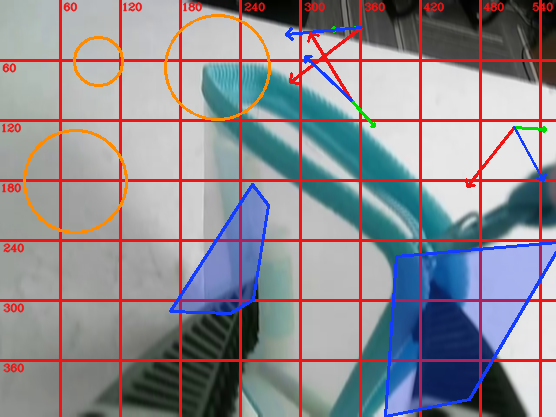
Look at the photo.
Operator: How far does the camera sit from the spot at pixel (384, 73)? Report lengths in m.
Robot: about 0.434 metres
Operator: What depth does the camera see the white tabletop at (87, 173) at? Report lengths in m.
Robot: about 0.325 metres
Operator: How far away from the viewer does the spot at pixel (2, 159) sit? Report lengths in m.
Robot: about 0.315 metres
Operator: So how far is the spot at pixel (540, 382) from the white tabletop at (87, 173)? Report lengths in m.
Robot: about 0.427 metres
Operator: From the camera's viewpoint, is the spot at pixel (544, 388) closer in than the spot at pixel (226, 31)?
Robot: yes
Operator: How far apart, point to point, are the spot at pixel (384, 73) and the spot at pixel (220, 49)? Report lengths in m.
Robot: about 0.180 metres
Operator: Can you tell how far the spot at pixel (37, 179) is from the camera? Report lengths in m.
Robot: about 0.315 metres
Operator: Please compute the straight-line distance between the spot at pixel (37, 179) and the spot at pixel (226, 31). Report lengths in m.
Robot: about 0.232 metres
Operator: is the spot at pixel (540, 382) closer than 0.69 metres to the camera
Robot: yes
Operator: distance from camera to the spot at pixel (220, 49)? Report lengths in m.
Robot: about 0.399 metres
